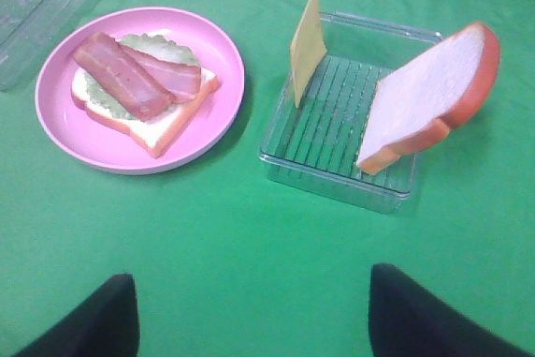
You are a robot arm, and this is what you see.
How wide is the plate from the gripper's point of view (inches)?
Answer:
around 8.0 in
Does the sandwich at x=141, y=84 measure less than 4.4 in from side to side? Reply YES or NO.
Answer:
NO
